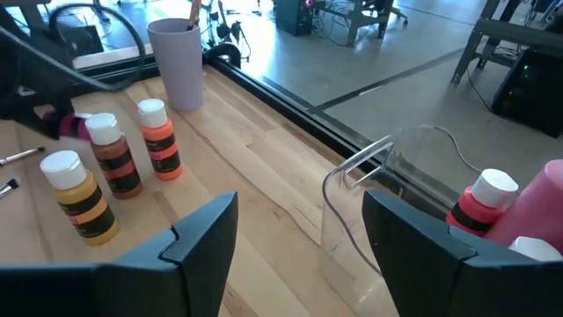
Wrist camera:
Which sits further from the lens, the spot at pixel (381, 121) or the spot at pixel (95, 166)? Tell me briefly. The spot at pixel (381, 121), I'd say.
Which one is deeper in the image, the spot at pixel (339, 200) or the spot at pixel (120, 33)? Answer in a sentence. The spot at pixel (120, 33), it's more distant.
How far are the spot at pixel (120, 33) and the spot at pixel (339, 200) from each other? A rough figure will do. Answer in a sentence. They're about 358 centimetres apart.
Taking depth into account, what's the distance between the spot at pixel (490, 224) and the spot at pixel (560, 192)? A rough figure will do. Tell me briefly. Estimated: 7 centimetres.
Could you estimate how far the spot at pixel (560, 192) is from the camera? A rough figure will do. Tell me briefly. Close to 18 centimetres.
